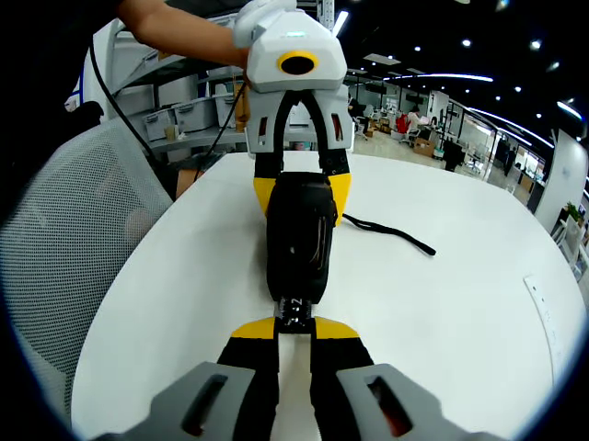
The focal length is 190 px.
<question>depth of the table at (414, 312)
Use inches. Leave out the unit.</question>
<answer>5.3</answer>
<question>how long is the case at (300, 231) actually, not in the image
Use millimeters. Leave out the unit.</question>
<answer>89</answer>
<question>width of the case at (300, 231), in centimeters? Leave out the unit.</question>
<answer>4.1</answer>
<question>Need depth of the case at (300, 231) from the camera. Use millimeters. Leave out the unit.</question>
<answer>117</answer>
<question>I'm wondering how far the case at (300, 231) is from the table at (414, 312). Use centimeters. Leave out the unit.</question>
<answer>12.4</answer>
